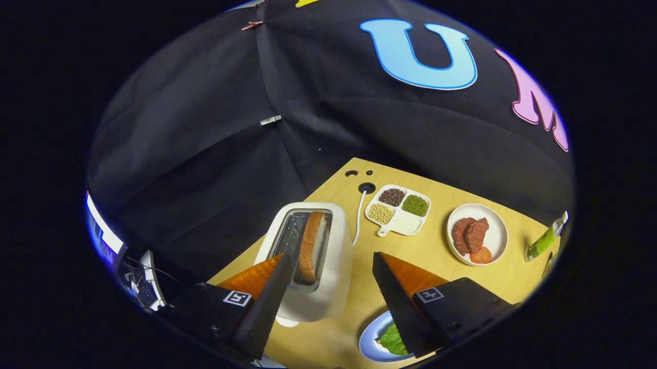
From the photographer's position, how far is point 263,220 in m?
0.843

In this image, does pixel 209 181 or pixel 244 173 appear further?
pixel 244 173

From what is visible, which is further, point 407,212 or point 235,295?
point 407,212

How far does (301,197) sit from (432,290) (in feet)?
3.155

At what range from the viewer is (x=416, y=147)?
507mm

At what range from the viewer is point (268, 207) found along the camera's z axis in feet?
2.766

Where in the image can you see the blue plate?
(371, 342)

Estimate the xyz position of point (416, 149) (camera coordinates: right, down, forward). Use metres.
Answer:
(0.287, -0.163, 0.512)

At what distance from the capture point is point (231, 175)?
0.639m

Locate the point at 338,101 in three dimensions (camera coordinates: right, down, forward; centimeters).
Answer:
(2.1, -39.1, 55.2)

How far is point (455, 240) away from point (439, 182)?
0.848ft

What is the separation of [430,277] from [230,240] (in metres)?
0.892

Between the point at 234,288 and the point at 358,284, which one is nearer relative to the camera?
the point at 234,288

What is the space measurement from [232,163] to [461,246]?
85.9cm

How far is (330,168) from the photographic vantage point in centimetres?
85.2

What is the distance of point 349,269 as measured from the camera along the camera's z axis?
29.8 centimetres

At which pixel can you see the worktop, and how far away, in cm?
[436,241], 34.1 cm

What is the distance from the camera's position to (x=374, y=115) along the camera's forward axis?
1.701 ft

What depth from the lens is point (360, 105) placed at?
1.698ft
